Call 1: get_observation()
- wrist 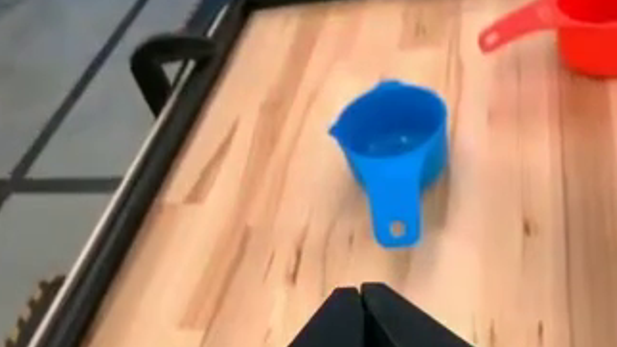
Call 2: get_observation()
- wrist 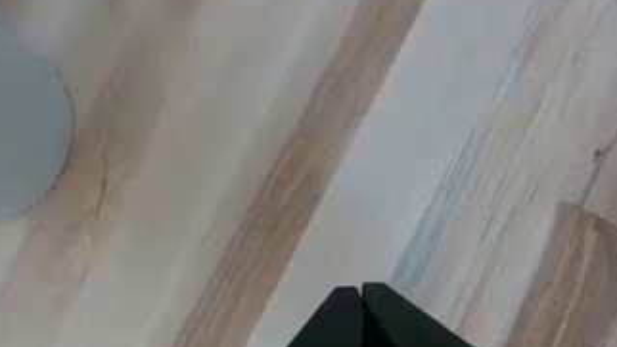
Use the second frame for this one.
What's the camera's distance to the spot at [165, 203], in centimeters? Roughly 29.7 cm
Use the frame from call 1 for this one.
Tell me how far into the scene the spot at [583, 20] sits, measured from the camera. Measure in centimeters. Roughly 51.7 cm
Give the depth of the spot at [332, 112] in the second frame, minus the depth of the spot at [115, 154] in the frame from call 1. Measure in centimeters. -179.2 cm
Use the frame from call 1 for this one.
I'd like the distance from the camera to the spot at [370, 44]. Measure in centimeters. Roughly 60.8 cm
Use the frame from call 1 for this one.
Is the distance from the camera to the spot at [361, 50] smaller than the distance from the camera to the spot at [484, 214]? No
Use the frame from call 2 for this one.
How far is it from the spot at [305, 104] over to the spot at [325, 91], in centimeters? Roughly 1.1 cm
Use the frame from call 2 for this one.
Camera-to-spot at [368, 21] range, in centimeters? Roughly 28.8 cm
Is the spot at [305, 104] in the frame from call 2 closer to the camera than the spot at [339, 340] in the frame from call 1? No
